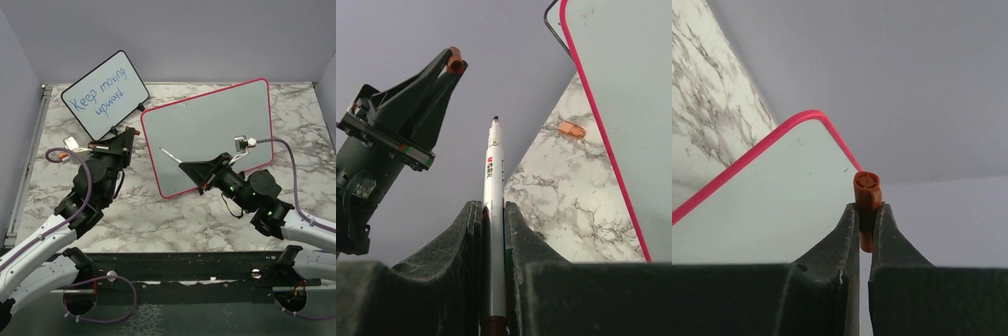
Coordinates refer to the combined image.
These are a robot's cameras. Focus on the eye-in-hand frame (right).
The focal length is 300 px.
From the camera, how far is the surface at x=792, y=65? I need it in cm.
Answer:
That's 66.2 centimetres.
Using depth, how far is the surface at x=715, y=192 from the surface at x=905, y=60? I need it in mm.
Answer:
About 518 millimetres.
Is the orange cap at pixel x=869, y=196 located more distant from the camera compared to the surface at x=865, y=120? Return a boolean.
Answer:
False
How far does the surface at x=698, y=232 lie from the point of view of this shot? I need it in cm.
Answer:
Estimated at 24.6 centimetres.
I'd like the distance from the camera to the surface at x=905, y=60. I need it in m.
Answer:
Approximately 0.621 metres.
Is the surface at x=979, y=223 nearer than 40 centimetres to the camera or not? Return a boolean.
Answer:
False
